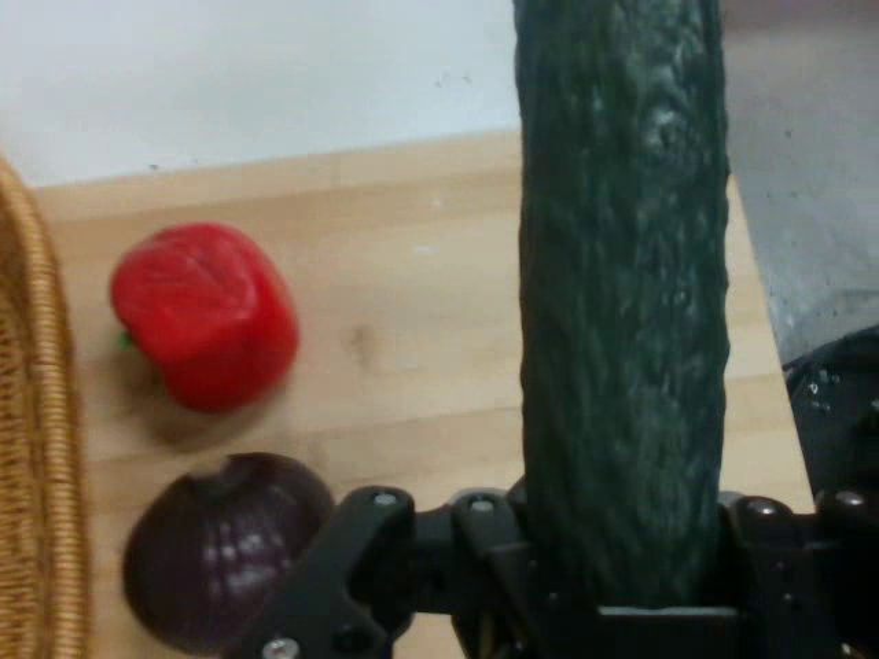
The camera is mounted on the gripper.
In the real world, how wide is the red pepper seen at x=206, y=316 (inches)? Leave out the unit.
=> 2.5
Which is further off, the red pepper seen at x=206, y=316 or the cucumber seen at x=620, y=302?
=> red pepper
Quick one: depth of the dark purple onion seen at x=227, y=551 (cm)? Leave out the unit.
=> 29.6
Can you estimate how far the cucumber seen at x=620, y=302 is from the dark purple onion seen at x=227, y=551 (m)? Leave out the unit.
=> 0.221
